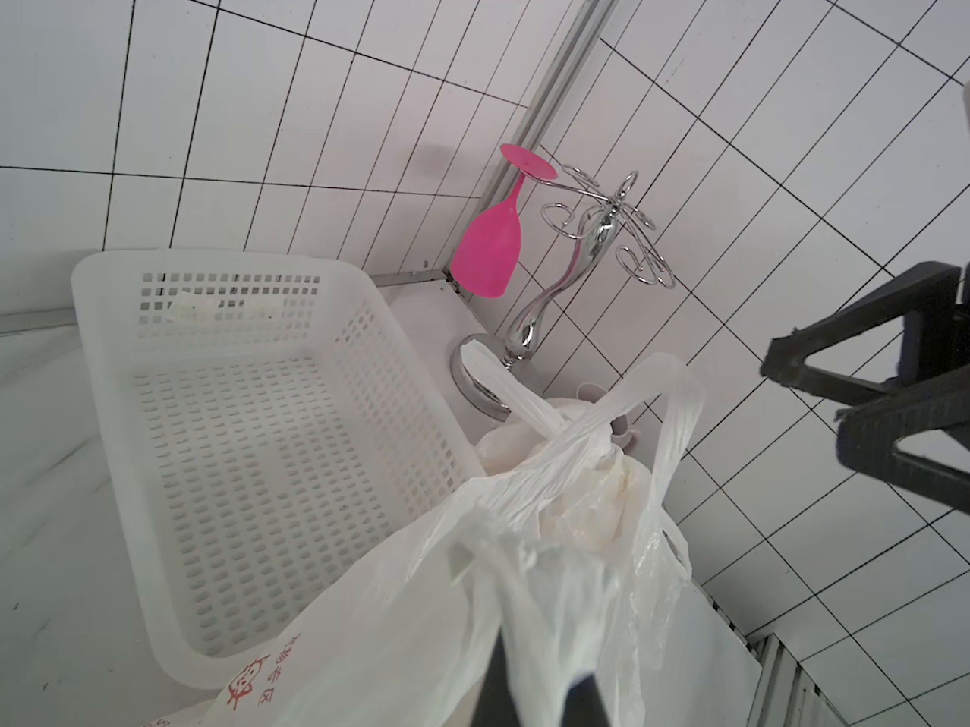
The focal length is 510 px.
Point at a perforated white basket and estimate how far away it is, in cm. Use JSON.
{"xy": [280, 432], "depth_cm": 51.1}
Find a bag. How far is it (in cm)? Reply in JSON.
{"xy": [549, 555], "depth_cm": 8.6}
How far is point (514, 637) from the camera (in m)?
0.078
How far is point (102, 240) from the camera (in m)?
0.485
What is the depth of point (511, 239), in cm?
64.6
